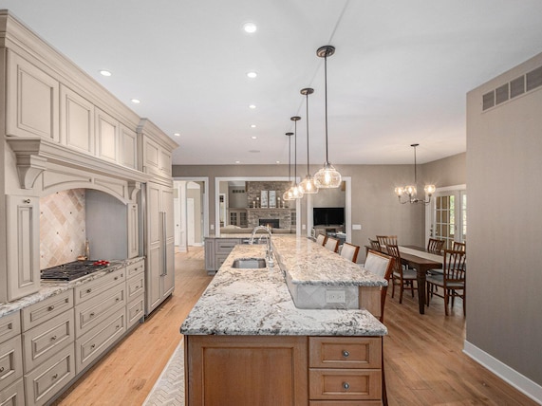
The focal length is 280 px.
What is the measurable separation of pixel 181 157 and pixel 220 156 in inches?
36.0

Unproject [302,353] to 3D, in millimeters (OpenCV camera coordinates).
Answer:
(165, 805, 1523)

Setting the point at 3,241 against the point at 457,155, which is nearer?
the point at 3,241

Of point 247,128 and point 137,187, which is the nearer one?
point 137,187

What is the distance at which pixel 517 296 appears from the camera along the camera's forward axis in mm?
2416

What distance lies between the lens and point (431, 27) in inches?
73.6

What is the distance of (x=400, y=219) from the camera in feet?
24.5

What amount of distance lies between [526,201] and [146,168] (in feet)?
13.1

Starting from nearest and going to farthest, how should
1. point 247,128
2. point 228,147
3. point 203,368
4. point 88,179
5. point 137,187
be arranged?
point 203,368 < point 88,179 < point 137,187 < point 247,128 < point 228,147

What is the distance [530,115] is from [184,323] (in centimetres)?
297

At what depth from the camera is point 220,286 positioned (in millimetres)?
2162

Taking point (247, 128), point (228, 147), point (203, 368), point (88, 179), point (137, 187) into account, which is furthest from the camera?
point (228, 147)

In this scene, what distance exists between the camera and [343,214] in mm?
10086

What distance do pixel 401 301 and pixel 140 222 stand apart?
13.1 feet

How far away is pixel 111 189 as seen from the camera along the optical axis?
119 inches

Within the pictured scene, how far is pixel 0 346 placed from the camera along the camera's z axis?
5.25 feet

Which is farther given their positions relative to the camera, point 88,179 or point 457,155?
point 457,155

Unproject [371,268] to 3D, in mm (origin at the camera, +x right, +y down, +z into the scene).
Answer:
(900, 593, 2583)

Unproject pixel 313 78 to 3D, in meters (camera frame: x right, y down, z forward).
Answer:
(0.38, -1.12, 2.56)

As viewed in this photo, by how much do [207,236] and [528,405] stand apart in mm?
5539

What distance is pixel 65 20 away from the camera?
170 centimetres

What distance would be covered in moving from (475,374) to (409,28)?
9.54 feet

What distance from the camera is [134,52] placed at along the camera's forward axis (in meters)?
2.06
